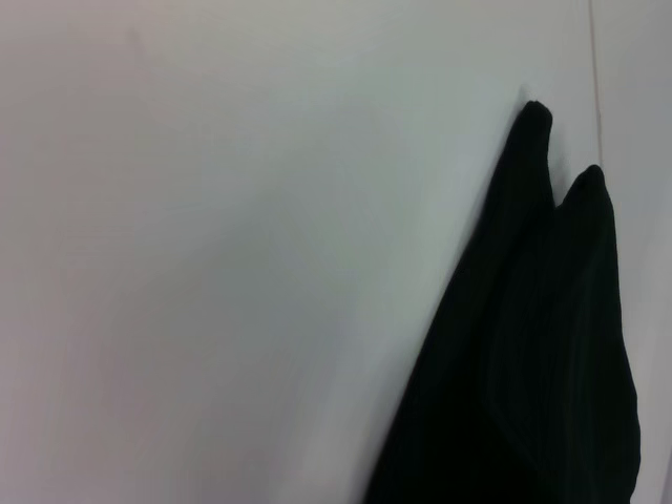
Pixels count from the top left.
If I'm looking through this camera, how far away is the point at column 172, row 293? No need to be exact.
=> Approximately 4 inches.
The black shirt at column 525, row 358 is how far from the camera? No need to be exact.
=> 9 inches or so.
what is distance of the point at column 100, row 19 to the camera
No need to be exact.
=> Estimated at 4 inches.
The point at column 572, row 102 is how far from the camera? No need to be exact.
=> 12 inches or so.
